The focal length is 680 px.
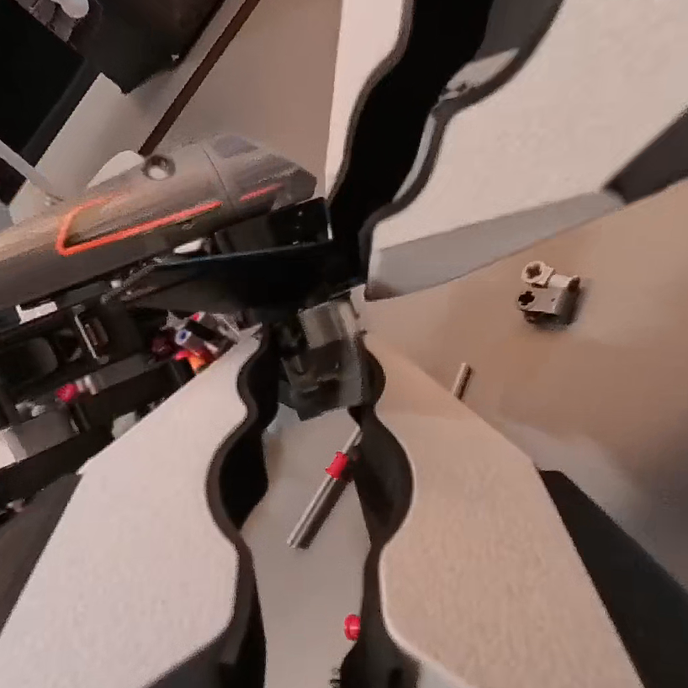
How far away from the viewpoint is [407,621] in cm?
7.1

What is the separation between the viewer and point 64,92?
3.571ft

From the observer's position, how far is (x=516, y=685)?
0.210ft

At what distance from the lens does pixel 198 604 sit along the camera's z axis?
7.1 centimetres

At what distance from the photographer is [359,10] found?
4.26 inches

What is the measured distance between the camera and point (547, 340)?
20.0 centimetres
